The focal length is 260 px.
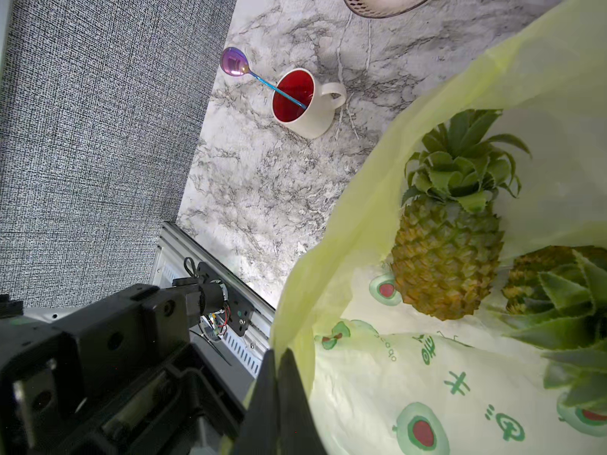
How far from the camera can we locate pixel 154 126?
2.012 feet

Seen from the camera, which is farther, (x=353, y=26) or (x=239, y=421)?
(x=353, y=26)

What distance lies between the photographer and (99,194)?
1.877ft

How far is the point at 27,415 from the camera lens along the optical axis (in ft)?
0.26

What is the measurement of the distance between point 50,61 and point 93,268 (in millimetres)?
446

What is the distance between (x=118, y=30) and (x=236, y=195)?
41.0cm

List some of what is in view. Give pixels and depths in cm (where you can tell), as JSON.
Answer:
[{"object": "plastic bag", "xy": [365, 219]}, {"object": "pineapple", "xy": [449, 244], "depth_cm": 25.9}]

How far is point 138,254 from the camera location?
0.70 metres

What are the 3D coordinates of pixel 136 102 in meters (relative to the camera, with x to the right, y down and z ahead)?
(-0.402, -0.281, 0.566)

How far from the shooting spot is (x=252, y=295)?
534 millimetres

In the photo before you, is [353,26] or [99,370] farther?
[353,26]

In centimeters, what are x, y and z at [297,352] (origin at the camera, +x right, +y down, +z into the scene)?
(-0.3, 4.9, 10.8)

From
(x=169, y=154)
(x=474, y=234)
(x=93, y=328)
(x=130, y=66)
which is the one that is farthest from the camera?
(x=169, y=154)

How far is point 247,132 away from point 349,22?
27.8cm

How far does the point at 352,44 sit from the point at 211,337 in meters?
0.63

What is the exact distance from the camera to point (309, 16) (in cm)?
50.6

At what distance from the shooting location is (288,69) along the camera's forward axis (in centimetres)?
52.3

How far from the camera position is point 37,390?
81 millimetres
